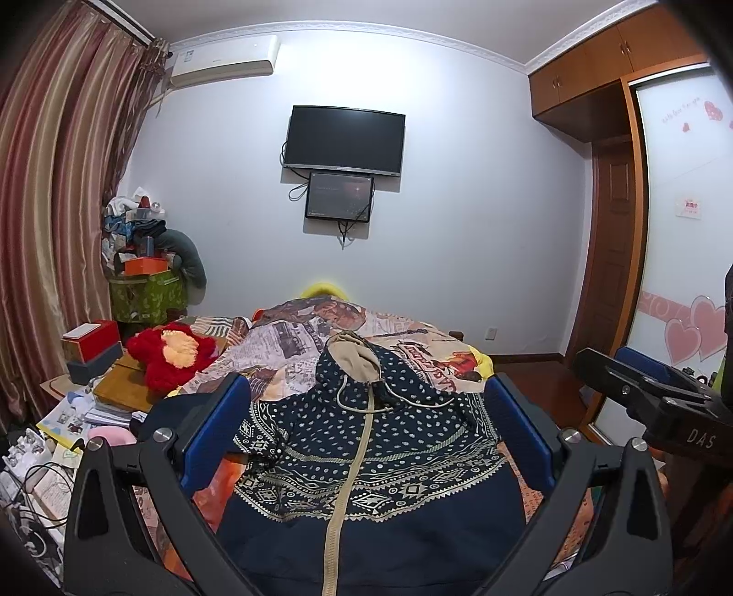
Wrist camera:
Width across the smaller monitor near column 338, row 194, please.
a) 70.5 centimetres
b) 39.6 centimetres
b
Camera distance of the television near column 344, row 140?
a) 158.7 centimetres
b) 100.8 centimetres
a
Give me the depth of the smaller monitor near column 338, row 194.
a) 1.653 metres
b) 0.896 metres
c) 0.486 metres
a
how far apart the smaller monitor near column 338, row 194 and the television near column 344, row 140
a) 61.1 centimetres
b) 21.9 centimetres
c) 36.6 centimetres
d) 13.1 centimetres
c
